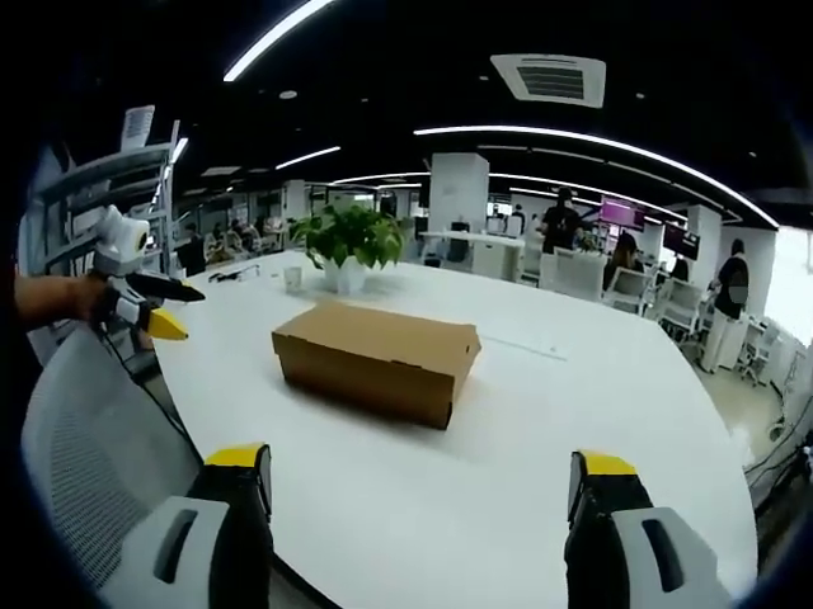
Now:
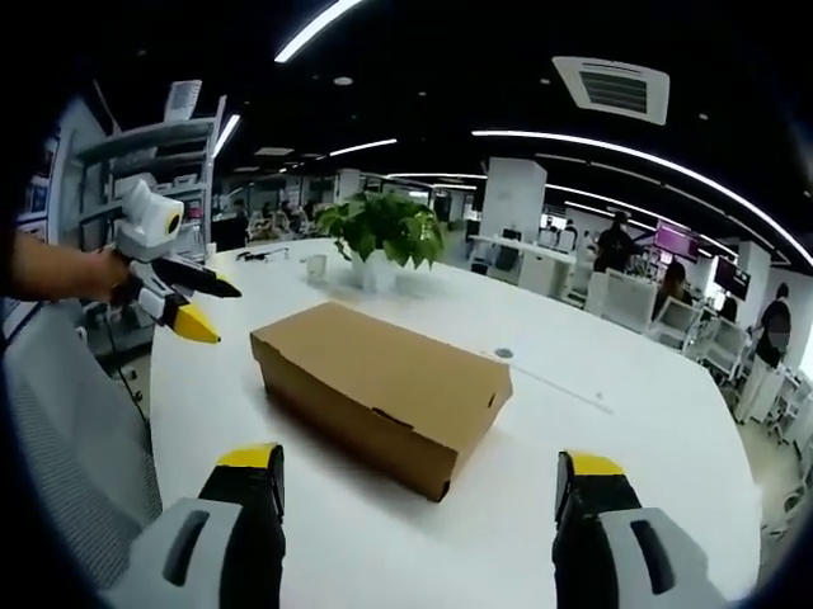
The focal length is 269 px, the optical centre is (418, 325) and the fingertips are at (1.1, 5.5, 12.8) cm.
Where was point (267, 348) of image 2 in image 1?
[291, 340]
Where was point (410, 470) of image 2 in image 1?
[419, 406]
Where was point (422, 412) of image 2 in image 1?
[423, 359]
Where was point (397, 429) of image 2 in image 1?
[406, 373]
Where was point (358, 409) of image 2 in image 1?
[374, 366]
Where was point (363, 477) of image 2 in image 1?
[383, 423]
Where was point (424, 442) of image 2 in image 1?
[429, 378]
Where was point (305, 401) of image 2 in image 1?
[328, 375]
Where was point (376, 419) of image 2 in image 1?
[390, 370]
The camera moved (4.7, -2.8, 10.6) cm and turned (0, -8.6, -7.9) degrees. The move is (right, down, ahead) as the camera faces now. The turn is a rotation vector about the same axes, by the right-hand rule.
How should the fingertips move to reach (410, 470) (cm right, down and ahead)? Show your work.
Same point in image 1: (419, 406)
Lens distortion: too large to triangulate
Depth: about 22.2 cm
Right of the camera: about -0.7 cm
Down from the camera: about 13.3 cm
Offset = (right, down, depth) - fingertips = (-0.7, 13.3, 22.2) - (1.1, 5.5, 12.8) = (-1.8, 7.8, 9.4) cm
Between the fingers? no
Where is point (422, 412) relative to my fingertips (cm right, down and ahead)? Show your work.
Same point in image 1: (423, 359)
Lens distortion: too large to triangulate
Depth: about 21.7 cm
Right of the camera: about 0.3 cm
Down from the camera: about 7.3 cm
Offset = (right, down, depth) - fingertips = (0.3, 7.3, 21.7) - (1.1, 5.5, 12.8) = (-0.8, 1.8, 8.9) cm
Between the fingers? no
